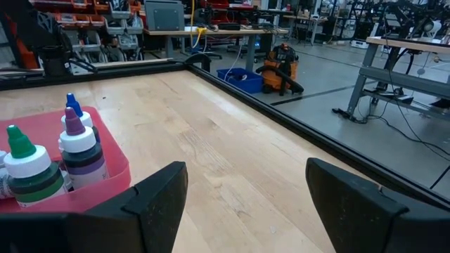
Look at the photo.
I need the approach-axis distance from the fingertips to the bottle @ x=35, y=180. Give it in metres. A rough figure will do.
around 0.05 metres
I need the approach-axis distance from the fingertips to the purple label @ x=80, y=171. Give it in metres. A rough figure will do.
around 0.08 metres
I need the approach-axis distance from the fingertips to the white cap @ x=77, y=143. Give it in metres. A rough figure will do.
around 0.09 metres
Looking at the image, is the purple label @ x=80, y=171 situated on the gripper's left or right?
left
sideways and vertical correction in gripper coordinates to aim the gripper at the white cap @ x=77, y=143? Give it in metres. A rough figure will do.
0.14 metres to the left, then 0.03 metres down
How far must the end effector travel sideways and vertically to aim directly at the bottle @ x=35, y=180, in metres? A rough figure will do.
0.16 metres to the left, then 0.04 metres down
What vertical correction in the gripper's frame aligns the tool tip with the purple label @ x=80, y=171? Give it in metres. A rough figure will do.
0.05 metres down
